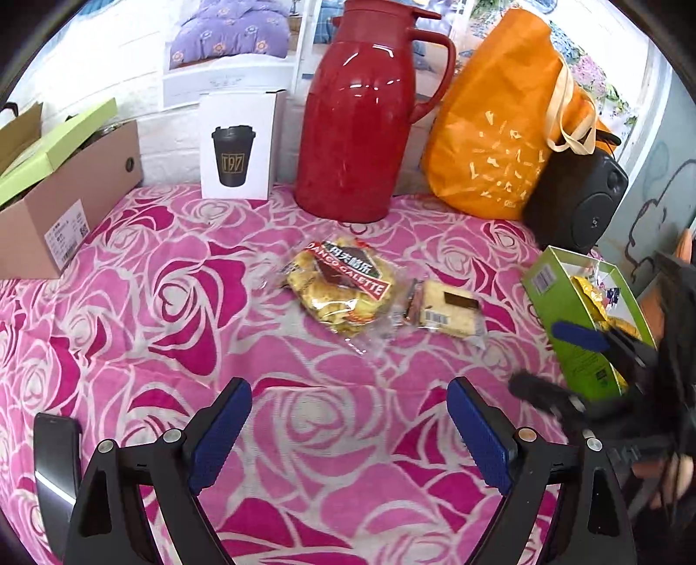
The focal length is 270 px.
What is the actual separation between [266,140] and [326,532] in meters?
0.375

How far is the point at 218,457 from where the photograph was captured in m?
0.074

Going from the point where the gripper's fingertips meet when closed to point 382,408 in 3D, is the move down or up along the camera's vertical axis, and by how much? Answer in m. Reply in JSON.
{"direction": "down", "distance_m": 0.040}

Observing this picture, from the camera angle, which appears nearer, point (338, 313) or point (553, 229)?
point (338, 313)

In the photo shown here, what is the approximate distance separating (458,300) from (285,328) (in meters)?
0.167

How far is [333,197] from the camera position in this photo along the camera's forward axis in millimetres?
307

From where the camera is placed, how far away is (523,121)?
257mm

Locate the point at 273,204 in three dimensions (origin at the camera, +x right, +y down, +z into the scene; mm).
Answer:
(-96, -127, 314)

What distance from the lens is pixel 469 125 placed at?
0.256 m

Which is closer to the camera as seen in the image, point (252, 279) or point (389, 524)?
point (389, 524)

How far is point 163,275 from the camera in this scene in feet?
0.694

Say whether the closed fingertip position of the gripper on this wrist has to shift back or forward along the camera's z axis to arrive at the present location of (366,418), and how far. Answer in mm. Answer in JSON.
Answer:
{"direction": "forward", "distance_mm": 46}

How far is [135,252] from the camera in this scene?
8.66 inches

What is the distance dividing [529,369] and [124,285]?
1.383ft

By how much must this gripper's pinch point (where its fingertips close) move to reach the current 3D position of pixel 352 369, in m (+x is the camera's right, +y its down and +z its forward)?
(0.003, 0.014, 0.068)

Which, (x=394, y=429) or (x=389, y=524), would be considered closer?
(x=389, y=524)

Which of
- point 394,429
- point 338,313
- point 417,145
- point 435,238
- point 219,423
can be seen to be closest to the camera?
point 219,423

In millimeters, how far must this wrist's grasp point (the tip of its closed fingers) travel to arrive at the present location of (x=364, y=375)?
70

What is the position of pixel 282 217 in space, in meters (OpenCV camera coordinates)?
(-0.078, -0.103, 0.296)

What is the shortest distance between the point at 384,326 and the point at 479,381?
102 mm

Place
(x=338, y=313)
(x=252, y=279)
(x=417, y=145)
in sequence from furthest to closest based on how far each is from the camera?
(x=417, y=145) > (x=252, y=279) > (x=338, y=313)

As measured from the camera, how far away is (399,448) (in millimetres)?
166

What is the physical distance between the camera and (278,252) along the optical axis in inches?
9.92

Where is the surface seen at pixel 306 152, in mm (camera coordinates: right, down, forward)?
(-52, -185, 284)

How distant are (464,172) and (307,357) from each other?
0.985ft

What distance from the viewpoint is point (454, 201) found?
1.105ft

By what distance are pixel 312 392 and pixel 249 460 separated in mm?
66
